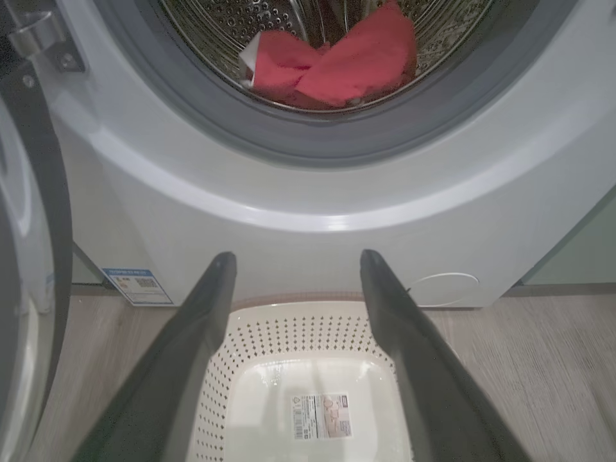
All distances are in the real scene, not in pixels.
What's the length of the vector from the spot at 264,405 to the spot at 566,317?

23 inches

whats closer to the camera the spot at 603,278 or the spot at 385,444

the spot at 385,444

depth of the basket at 294,326
If something is missing from the image, reply "absent".

18 inches

